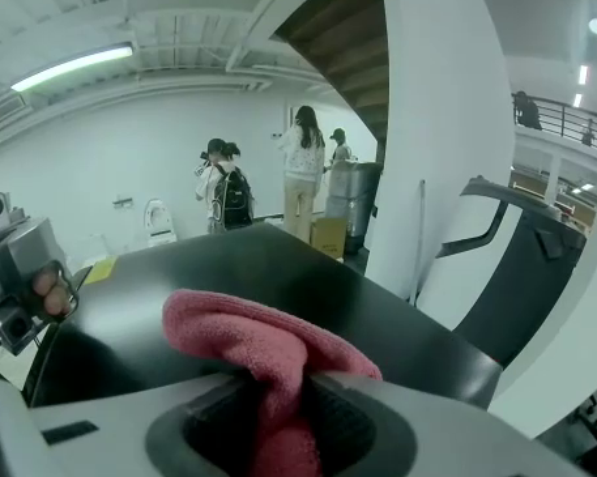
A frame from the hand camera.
- what is distance of the surface at (x=307, y=252) to the camera
Measure in centimetres. Round it. Don't use digits.
- thirty-two centimetres
- Which has the larger depth value, the surface at (x=252, y=131) or the surface at (x=371, y=165)?
- the surface at (x=252, y=131)
- What's the depth of the surface at (x=399, y=241) in this frame, in centimetres? Round it. Don't use digits.
- one hundred fourteen centimetres
- Please compute the straight-line distance between the surface at (x=187, y=118) and the surface at (x=371, y=165). Measure in centimetres. Round it. Don't use digits.
- two hundred sixty-nine centimetres
- What's the range from the camera to the surface at (x=378, y=239), in centimetres? Round it. Don't use digits.
- one hundred thirteen centimetres
- Work out how far the surface at (x=187, y=118) is from the camera's viewpoint. Measure in centimetres. Round it. Don't use digits.
- two hundred fifty-seven centimetres
- Is the gap between the camera and the surface at (x=199, y=226) smaller than 130 centimetres? True or false?
- false
- Estimate how far the surface at (x=199, y=226) lies from the surface at (x=399, y=241) in the physical scene. Measure in centimetres. Round it. Don't use digits.
- three hundred six centimetres
